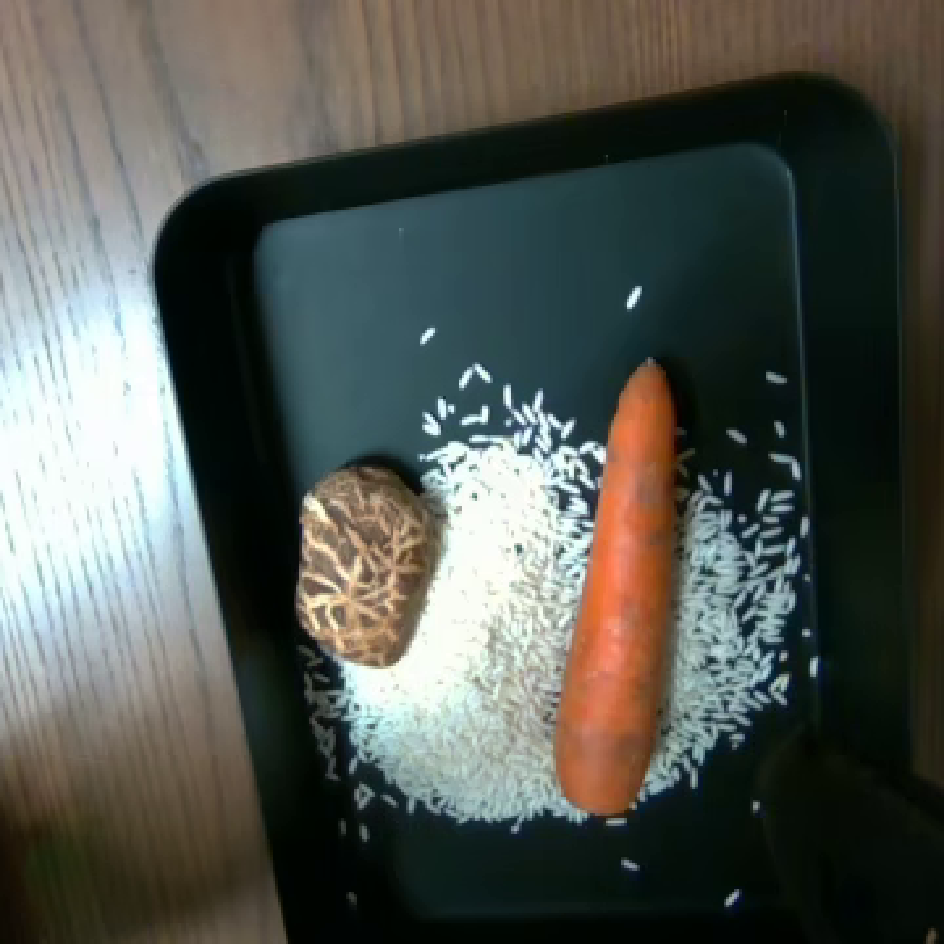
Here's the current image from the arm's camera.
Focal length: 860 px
Q: Give the true size of the carrot near x=614, y=664 along its longest axis. Answer in mm.
A: Approximately 133 mm.
Q: Find the true width of the carrot near x=614, y=664. Answer in mm.
A: Approximately 24 mm.
Q: From where this photo was taken, how far away is the carrot near x=614, y=664 in mm?
A: Approximately 251 mm.
